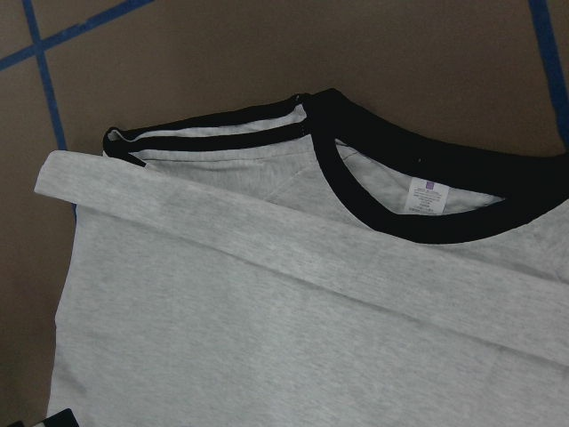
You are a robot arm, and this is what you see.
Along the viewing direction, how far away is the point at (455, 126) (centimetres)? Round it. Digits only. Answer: 28
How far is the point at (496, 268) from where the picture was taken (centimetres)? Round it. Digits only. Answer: 26
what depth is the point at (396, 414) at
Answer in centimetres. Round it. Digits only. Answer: 30
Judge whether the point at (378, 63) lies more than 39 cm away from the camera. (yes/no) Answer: no
